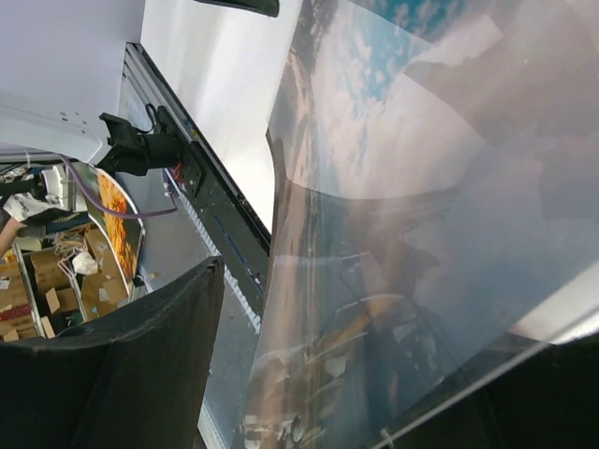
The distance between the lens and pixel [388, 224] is 14.8 inches.
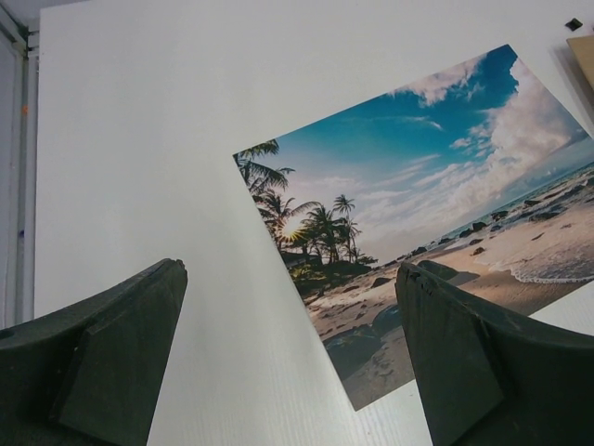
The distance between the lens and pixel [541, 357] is 2.5 inches.
